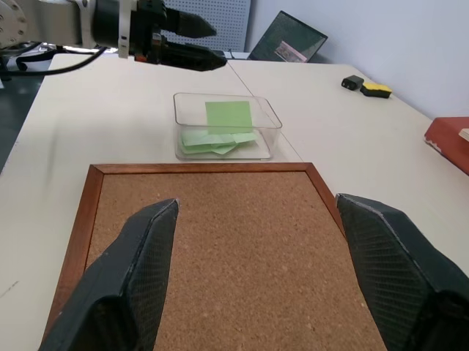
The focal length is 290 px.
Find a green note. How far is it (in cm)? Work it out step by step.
Location: (223, 113)
Endpoints: (207, 118), (251, 117)
Span in pixels = √((251 - 207)² + (118 - 117)²) = 44 px
Real span ≈ 6.6 cm
Depth = focal length × real span / span in pixels = 290 × 6.6 / 44 = 43.5 cm
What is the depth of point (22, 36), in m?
0.277
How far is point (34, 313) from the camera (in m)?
0.228
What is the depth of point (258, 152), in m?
0.428
